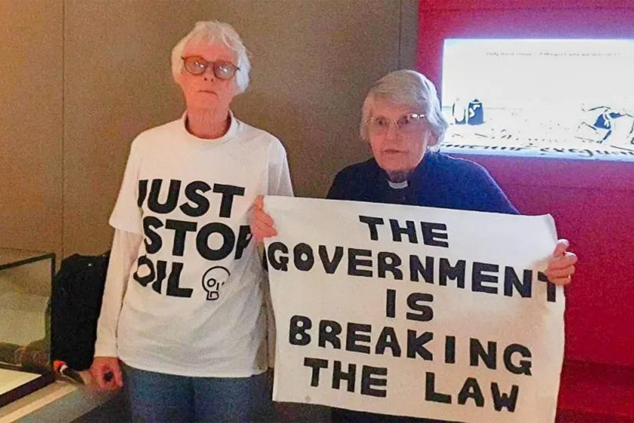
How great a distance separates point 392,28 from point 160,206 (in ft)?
2.96

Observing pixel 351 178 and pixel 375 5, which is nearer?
pixel 351 178

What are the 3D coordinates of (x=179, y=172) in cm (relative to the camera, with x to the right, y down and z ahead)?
(-33, -10, 189)

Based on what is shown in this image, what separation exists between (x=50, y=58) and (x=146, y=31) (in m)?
0.39

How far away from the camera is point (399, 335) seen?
1827 millimetres

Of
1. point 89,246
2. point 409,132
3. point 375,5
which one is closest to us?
point 409,132

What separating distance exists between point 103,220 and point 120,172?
19 centimetres

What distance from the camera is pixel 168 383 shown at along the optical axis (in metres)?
1.93

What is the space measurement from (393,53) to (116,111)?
968mm

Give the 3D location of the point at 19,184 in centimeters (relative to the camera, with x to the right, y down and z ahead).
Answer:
(-106, -10, 279)

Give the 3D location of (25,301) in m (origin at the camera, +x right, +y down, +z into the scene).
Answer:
(-0.76, 0.24, 2.04)

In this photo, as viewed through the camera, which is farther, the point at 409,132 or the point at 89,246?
the point at 89,246

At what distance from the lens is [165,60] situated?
8.38 feet

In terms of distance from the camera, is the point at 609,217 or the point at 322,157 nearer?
the point at 609,217

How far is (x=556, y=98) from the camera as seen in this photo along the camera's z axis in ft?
6.64

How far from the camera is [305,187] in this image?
2.45m

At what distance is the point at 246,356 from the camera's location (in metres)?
1.91

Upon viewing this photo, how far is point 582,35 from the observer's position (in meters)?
1.96

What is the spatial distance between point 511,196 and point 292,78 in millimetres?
776

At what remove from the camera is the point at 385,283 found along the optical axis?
1.84 metres

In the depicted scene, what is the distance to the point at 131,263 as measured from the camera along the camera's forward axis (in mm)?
1974

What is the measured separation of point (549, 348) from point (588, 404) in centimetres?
28

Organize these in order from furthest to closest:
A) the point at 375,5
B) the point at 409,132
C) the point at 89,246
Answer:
1. the point at 89,246
2. the point at 375,5
3. the point at 409,132
